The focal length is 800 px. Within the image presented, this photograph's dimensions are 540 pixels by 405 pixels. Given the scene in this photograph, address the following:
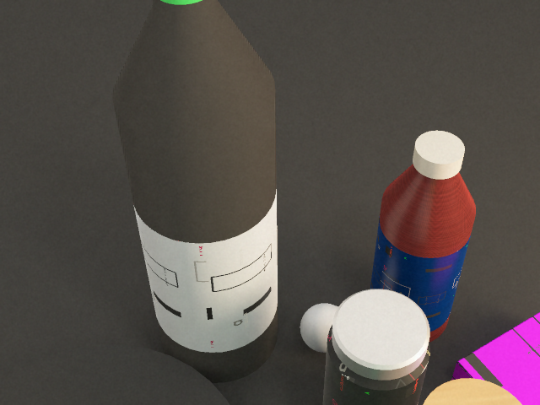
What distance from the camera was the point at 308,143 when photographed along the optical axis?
0.744 meters

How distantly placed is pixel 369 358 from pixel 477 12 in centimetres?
55.5

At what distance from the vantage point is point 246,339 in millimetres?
543

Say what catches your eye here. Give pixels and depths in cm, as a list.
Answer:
- bottle (426,229): 50.2 cm

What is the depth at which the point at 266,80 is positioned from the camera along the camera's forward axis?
423 mm

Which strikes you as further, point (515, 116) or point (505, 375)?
point (515, 116)

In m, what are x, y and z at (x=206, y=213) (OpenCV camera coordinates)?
(-0.035, 0.006, 0.441)

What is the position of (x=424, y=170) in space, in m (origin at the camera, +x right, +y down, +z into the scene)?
(0.094, -0.019, 0.485)

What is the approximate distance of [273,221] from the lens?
1.616 ft

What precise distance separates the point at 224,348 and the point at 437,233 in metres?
0.162

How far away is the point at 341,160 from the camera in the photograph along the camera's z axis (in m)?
0.727

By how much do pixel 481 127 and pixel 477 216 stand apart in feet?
0.377

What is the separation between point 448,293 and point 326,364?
0.116 m

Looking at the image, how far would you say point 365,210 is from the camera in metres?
0.685

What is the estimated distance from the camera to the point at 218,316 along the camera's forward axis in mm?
513

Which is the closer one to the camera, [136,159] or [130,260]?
[136,159]

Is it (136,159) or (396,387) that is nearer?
(136,159)

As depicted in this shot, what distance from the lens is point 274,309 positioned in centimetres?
55.8
